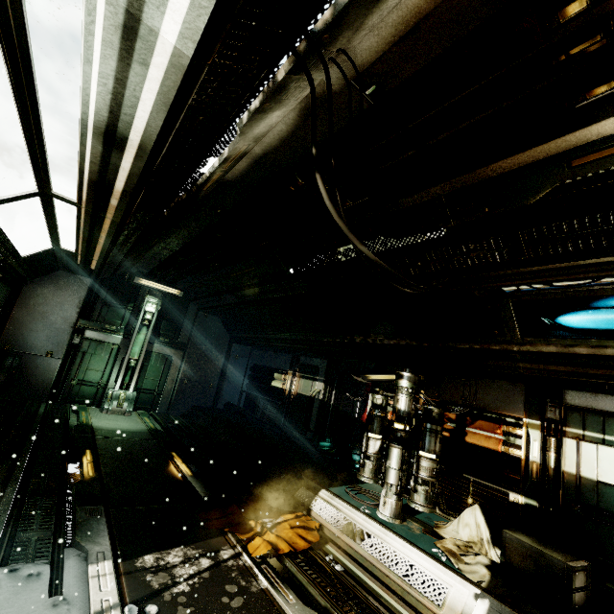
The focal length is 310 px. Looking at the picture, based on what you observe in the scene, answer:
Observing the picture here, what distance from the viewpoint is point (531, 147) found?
269 centimetres

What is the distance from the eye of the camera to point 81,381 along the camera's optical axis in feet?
32.8

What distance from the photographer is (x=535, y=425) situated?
508 centimetres

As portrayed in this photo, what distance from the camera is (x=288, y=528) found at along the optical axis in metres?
4.67

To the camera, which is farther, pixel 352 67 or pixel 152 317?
pixel 152 317

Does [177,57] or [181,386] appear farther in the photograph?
[181,386]

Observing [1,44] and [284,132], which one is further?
[284,132]

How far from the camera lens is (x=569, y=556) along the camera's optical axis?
150 inches

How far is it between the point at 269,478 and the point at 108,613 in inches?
165

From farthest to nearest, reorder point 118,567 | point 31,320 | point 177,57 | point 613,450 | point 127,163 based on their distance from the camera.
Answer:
point 31,320, point 613,450, point 118,567, point 127,163, point 177,57

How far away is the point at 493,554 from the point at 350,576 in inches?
83.1

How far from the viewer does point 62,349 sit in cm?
973

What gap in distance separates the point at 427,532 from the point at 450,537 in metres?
0.35

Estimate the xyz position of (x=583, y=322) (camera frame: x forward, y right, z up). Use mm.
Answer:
(4266, 3846, -220)

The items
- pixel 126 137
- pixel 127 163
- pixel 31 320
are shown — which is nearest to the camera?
pixel 126 137

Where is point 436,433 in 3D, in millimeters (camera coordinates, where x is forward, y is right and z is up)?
(4855, 2041, -1995)

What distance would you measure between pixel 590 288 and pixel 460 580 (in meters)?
3.83

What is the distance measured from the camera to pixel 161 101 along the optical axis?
2195mm

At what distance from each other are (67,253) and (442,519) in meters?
9.92

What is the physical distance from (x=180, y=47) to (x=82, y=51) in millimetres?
711

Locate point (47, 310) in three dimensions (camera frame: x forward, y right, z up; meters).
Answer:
(9.56, -8.08, -0.10)

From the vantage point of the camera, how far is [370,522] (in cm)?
485

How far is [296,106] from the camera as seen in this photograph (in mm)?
2771
